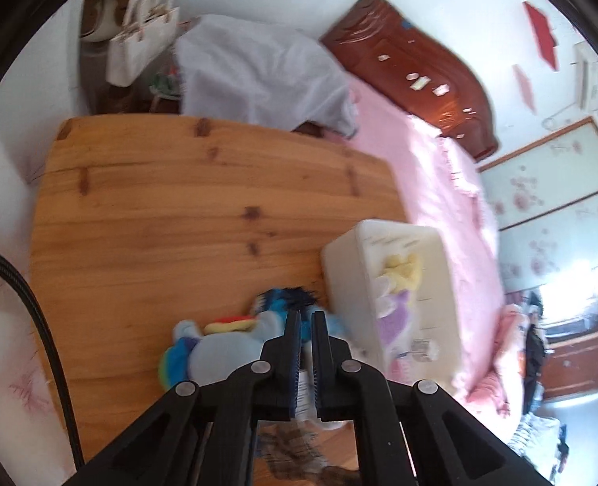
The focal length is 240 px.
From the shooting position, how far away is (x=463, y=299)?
0.860 m

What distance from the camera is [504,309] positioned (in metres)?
1.299

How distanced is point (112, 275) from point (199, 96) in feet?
1.369

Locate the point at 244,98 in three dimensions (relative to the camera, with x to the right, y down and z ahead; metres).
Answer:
(-0.127, -0.333, 0.482)

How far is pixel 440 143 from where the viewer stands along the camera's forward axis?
1280mm

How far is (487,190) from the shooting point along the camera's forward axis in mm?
2016

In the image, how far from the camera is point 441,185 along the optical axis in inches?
41.34

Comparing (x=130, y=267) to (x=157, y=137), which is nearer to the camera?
(x=130, y=267)

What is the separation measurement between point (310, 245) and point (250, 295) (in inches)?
4.17

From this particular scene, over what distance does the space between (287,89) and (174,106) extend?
0.900ft

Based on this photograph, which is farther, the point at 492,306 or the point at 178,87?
the point at 492,306

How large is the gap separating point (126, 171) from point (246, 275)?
0.596 feet

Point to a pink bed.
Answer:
[435,181]

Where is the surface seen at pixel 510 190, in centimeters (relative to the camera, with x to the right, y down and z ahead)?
(218.6, -58.9, 177.9)

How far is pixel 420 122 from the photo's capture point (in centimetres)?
107.7

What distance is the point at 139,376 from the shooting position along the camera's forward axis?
0.164 meters

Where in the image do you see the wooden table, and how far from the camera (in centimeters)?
[165,228], 22.2 centimeters

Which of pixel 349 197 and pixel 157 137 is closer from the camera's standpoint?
pixel 157 137

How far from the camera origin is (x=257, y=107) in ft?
1.727
